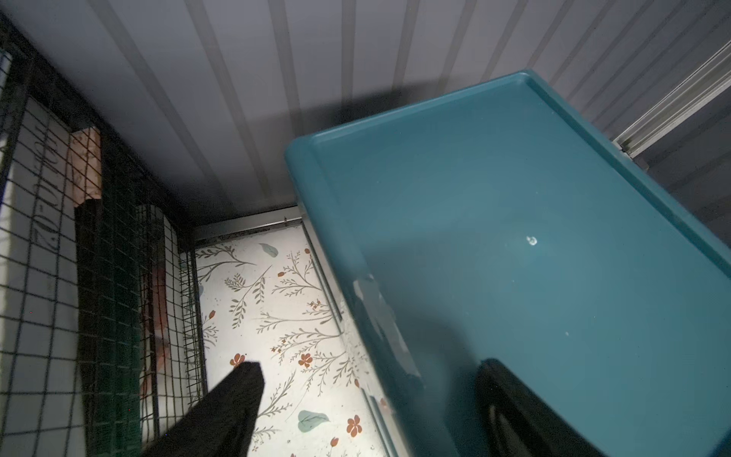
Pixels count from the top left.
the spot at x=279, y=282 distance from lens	32.7 centimeters.
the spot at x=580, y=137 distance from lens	15.9 centimeters.
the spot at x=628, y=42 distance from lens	32.3 centimeters.
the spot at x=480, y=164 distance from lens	14.1 centimeters.
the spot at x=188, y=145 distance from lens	27.2 centimeters.
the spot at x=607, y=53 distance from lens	32.8 centimeters.
